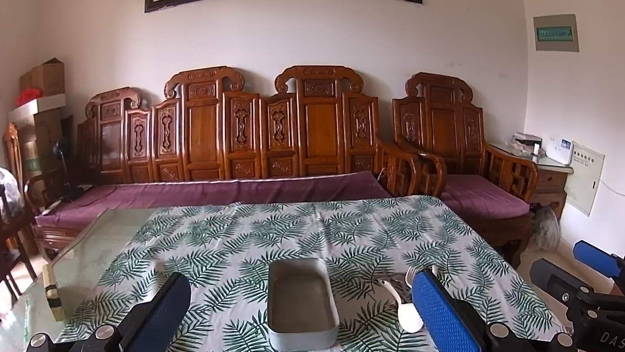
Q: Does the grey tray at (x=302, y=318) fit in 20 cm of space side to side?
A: yes
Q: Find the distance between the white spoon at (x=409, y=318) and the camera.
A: 43.6 cm
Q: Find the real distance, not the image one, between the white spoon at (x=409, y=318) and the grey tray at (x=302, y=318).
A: 20.2 cm
